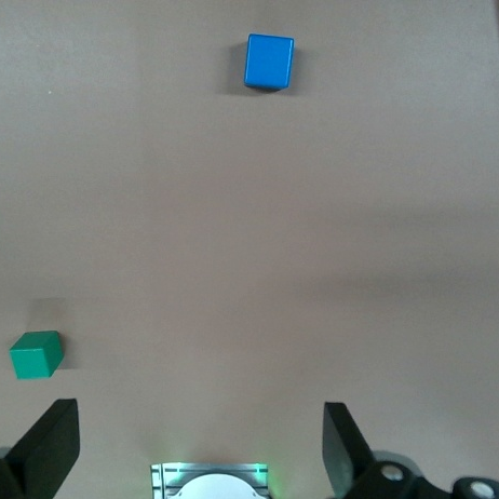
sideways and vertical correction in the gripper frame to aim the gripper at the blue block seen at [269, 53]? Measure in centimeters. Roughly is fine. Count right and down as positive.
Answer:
+5, -25
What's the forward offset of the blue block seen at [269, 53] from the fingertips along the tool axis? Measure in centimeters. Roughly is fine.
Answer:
31
